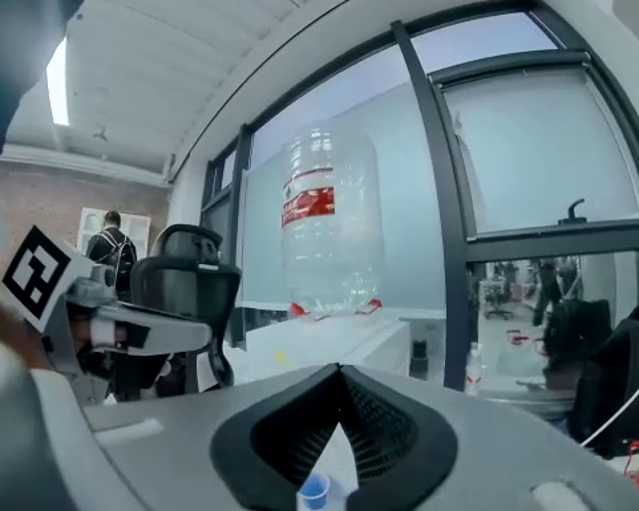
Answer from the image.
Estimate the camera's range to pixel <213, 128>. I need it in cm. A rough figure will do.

183 centimetres

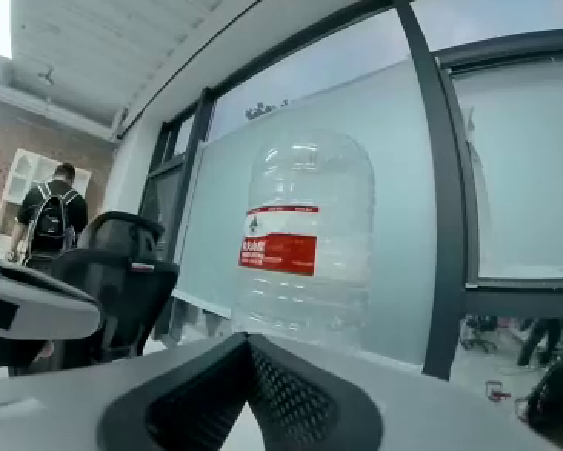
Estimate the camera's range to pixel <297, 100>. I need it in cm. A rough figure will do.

120 centimetres

